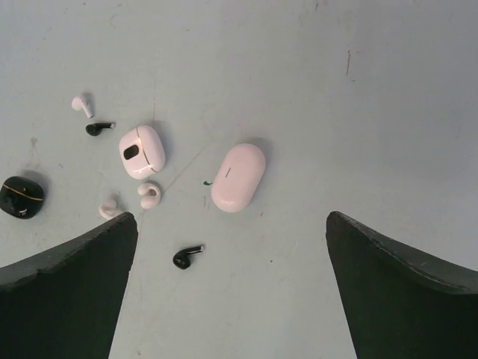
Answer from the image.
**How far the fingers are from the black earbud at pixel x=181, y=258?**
179 millimetres

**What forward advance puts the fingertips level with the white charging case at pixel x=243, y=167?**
114 millimetres

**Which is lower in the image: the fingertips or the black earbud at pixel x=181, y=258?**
the black earbud at pixel x=181, y=258

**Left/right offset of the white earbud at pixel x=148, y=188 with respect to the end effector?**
85 millimetres left

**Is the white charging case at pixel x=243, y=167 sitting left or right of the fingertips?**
right

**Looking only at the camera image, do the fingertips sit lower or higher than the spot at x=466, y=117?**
lower

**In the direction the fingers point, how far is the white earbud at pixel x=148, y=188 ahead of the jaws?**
124 millimetres

